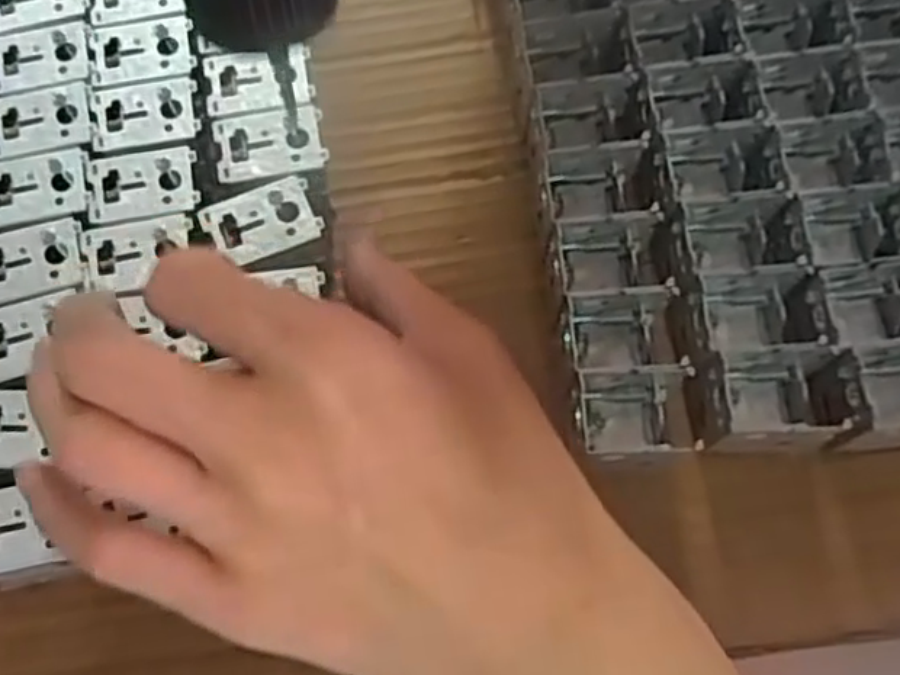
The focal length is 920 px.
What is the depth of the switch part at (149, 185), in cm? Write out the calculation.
Edge pixels: (88, 193), (194, 178)
True size ≈ 3.2 cm
Size in pixels = √((194 − 88)² + (193 − 178)²) = 107 px
Depth = focal length × true size ÷ size in pixels = 920 × 3.2 ÷ 107 = 27.5 cm
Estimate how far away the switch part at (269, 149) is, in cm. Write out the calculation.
Edge pixels: (212, 153), (320, 132)
True size ≈ 3.3 cm
Size in pixels = √((320 − 212)² + (153 − 132)²) = 110 px
Depth = focal length × true size ÷ size in pixels = 920 × 3.3 ÷ 110 = 27.6 cm
